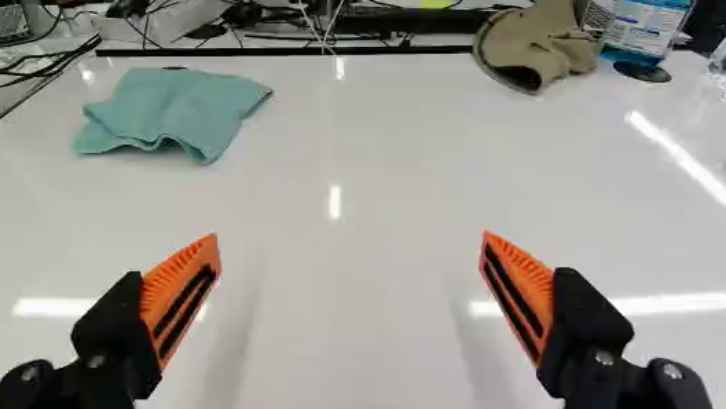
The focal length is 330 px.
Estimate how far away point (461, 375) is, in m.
0.21
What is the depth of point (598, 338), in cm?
10.3
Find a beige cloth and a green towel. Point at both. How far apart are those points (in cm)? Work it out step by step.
Beige cloth: pixel (530, 47), depth: about 58.6 cm
Green towel: pixel (193, 109), depth: about 41.8 cm
Offset in the image plane: about 54.3 cm
Depth offset = 58.6 - 41.8 = 16.8 cm
Total distance = sqrt(offset in the image plane^2 + depth offset^2) = sqrt(54.3^2 + 16.8^2) = 56.8 cm
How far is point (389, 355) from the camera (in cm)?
22.0
